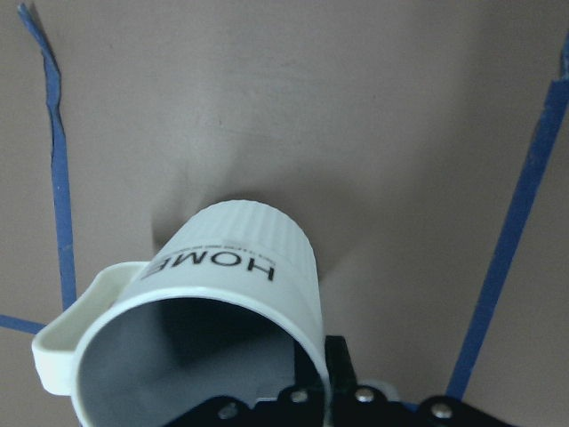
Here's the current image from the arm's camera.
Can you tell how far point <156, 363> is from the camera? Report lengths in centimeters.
18.6
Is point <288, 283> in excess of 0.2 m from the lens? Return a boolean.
False
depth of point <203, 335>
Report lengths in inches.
8.5
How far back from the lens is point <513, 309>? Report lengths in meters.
0.220
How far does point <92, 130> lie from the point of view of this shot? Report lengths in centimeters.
22.1
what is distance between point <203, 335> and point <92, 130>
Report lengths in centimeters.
12.4
